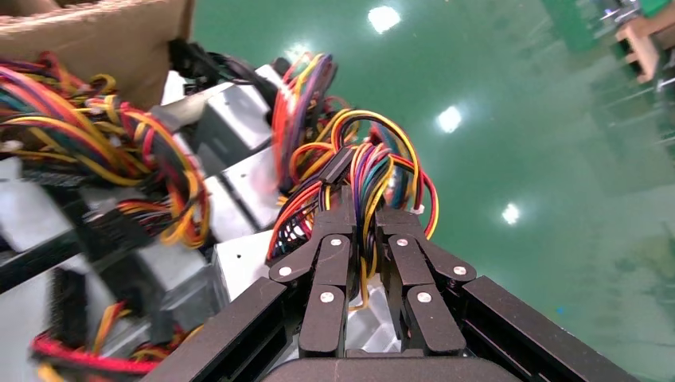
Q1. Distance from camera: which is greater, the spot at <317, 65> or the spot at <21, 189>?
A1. the spot at <317, 65>

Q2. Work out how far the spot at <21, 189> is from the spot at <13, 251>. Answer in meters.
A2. 0.041 meters

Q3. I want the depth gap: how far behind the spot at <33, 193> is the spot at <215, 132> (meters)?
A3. 0.110 meters

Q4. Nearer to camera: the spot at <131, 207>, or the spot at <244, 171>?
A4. the spot at <131, 207>

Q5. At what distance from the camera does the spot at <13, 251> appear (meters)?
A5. 0.221 meters

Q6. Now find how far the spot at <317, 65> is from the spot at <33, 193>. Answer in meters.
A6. 0.236 meters

